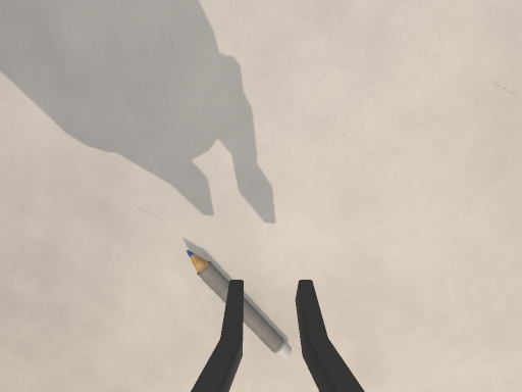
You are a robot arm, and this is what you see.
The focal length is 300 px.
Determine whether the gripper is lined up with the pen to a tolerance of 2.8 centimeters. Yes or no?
No

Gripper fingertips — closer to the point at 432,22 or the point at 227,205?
point at 227,205

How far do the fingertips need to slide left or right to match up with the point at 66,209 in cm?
left by 11.1

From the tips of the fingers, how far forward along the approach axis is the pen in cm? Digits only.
1.4

